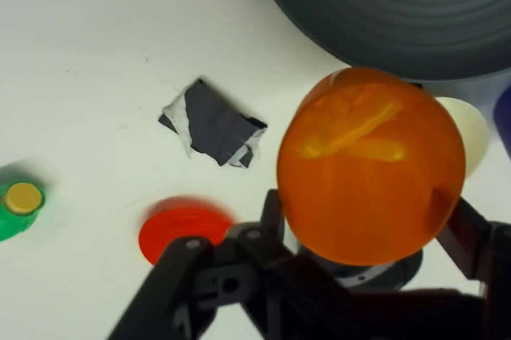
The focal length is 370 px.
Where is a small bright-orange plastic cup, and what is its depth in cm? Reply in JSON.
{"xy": [371, 165], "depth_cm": 14.9}
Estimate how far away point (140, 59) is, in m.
0.259
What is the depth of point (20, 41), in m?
0.253
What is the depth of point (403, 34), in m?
0.241
